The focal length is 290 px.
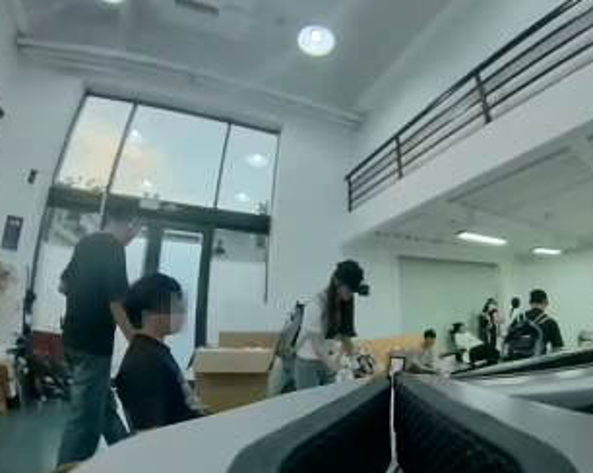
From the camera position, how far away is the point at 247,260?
4.658m

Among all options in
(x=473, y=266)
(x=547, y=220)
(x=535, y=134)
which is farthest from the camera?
(x=473, y=266)

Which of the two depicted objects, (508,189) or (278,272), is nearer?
(508,189)

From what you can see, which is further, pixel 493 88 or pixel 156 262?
pixel 156 262

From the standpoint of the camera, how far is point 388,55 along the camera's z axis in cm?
394.2

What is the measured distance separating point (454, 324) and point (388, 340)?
1857 millimetres

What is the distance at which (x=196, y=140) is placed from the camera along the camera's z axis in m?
4.897

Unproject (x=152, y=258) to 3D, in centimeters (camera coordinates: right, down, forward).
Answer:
(-212.1, 32.4, 433.5)

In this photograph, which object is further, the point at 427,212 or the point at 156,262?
the point at 156,262

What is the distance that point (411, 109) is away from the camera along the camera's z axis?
3.752 metres

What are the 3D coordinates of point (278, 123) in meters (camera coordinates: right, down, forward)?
(-0.380, -1.986, 5.087)

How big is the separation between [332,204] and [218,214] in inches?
73.59

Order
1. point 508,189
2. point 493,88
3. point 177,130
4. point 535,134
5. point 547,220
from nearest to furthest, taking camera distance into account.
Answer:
point 535,134 < point 493,88 < point 508,189 < point 547,220 < point 177,130

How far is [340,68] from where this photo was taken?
4364mm

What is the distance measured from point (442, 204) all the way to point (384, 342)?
7.472 ft

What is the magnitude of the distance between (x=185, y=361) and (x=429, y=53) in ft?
18.460

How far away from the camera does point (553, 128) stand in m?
1.617

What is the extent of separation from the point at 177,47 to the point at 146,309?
467.6 centimetres

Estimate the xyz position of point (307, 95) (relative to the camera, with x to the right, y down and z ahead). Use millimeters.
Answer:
(103, -2514, 5019)

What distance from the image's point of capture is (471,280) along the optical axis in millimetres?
5419

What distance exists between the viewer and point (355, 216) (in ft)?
15.432

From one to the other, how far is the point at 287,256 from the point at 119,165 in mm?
3001

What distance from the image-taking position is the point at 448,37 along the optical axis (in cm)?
314.7
